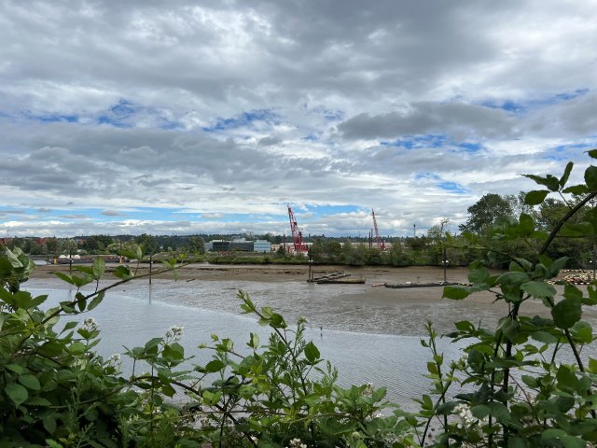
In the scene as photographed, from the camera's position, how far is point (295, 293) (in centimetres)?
2784

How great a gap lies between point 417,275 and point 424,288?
13705 millimetres

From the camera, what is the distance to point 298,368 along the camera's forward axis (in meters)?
1.67

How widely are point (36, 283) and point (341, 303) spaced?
29.1m

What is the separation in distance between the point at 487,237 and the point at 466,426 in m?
0.55

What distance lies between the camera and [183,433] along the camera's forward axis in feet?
5.39

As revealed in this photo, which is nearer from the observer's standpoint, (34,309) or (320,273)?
(34,309)

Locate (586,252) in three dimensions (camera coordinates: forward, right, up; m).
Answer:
(1.31, 0.83, -0.08)

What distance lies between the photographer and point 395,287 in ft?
102

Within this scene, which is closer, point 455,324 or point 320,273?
point 455,324

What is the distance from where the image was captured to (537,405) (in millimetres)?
1188

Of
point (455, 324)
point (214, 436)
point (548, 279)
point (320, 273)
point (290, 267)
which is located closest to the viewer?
point (548, 279)

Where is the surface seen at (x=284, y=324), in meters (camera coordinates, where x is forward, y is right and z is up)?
(1.65, -0.05, -0.36)

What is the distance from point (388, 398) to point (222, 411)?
5.82m

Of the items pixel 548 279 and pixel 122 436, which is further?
pixel 122 436

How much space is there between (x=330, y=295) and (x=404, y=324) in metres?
10.8

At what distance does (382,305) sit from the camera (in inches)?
864

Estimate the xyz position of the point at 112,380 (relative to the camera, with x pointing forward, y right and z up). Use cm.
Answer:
(164, -67, -57)

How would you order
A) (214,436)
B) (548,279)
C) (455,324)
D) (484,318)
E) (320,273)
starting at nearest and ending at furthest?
(548,279) < (455,324) < (214,436) < (484,318) < (320,273)

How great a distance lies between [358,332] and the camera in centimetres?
1440

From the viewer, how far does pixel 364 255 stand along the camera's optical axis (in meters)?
57.6

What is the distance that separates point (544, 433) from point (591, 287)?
1.46ft

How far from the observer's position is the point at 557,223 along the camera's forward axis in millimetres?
1210
